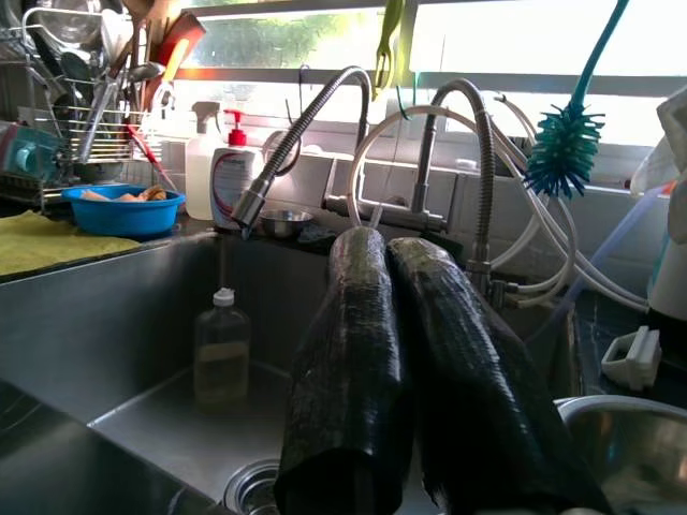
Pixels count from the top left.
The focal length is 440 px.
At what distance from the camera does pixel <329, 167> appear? About 67.1 cm.
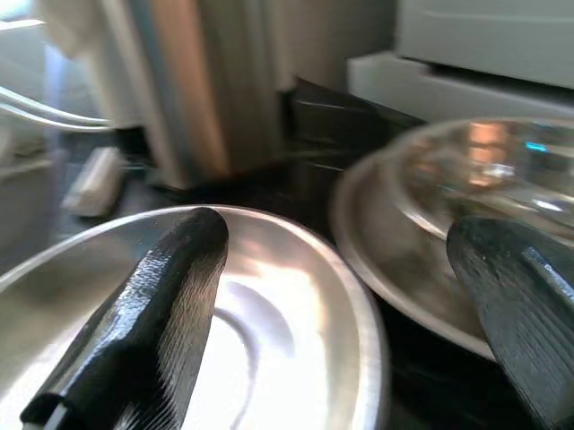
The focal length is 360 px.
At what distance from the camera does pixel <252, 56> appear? About 25.9 cm.
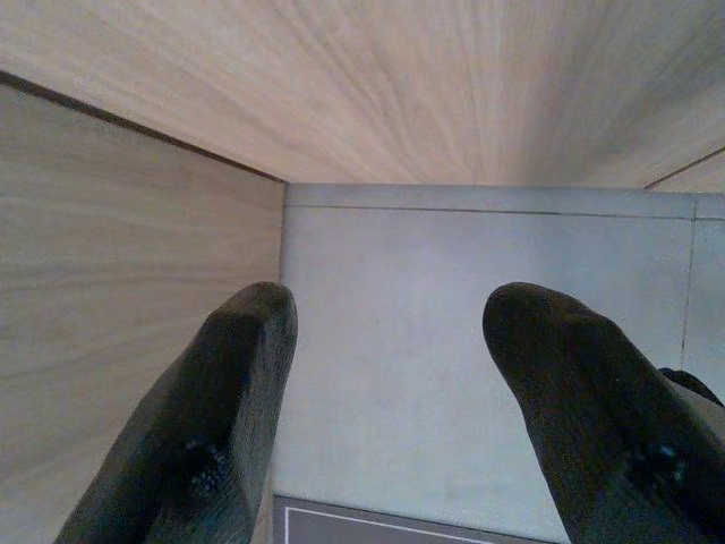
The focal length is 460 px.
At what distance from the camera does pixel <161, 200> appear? About 45.2 cm.
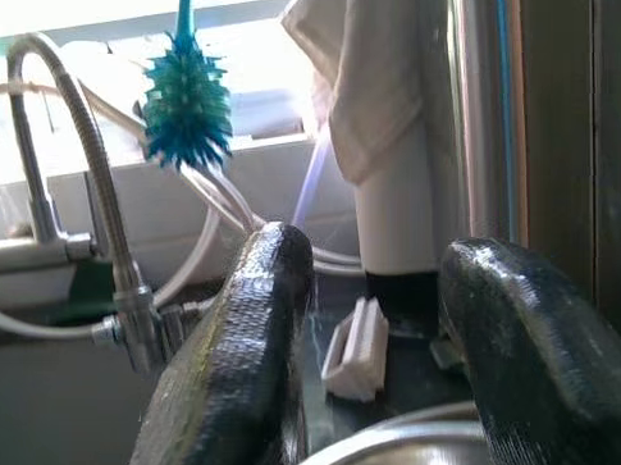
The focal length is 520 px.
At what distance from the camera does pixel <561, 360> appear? About 6.1 cm.
